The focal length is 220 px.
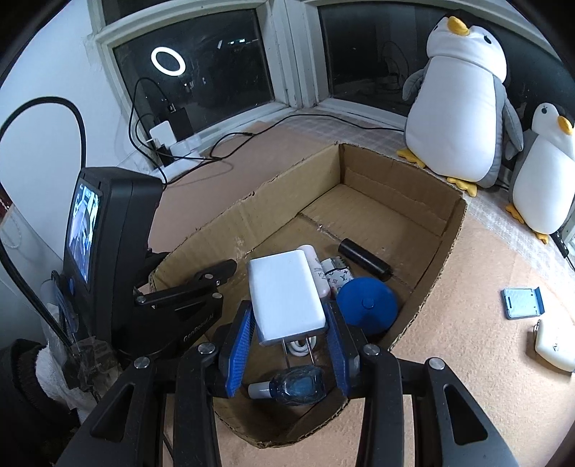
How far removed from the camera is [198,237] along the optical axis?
18.4cm

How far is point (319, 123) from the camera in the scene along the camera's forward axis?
1.440 feet

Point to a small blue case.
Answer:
(523, 302)

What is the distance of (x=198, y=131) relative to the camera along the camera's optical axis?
1.486 feet

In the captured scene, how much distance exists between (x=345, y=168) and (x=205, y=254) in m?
0.20

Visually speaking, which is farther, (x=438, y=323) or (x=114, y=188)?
(x=438, y=323)

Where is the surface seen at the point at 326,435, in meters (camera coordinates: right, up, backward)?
(0.029, -0.140, -0.122)

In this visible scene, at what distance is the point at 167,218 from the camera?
306 millimetres

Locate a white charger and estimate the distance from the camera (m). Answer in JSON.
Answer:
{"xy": [286, 295], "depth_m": 0.111}

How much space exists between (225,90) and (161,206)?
1.117ft

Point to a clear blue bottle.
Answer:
[295, 386]

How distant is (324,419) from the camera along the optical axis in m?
0.09

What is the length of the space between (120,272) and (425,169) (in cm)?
39.0

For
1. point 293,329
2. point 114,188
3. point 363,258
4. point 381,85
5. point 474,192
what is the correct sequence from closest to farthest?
point 114,188 < point 293,329 < point 363,258 < point 474,192 < point 381,85

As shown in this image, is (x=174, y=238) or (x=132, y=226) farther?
(x=174, y=238)

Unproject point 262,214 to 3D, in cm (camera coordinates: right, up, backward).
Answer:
(-2.7, 3.5, -22.3)

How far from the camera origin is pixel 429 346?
5.82 inches

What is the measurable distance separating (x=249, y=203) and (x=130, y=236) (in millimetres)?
136

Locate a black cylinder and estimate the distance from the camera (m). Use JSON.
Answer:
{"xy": [365, 260], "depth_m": 0.191}

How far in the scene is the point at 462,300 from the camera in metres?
0.16

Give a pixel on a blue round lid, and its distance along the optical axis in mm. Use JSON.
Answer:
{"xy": [367, 302], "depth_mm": 156}

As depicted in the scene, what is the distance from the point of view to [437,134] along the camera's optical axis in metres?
0.23
